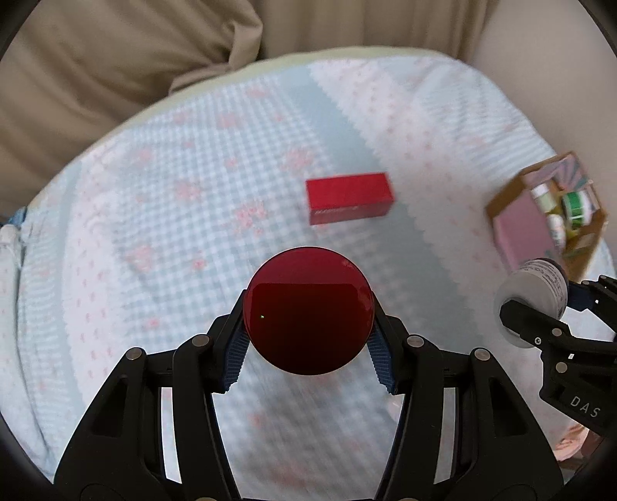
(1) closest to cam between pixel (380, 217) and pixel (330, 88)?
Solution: That would be pixel (380, 217).
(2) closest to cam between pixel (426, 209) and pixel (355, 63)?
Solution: That would be pixel (426, 209).
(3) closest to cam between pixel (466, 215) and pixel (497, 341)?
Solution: That would be pixel (497, 341).
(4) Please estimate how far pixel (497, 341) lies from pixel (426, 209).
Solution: Approximately 193 millimetres.
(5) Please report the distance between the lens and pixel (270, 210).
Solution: The depth is 275 millimetres.
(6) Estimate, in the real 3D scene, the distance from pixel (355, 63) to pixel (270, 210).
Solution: Around 432 millimetres.
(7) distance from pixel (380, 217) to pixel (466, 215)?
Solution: My estimate is 129 millimetres.
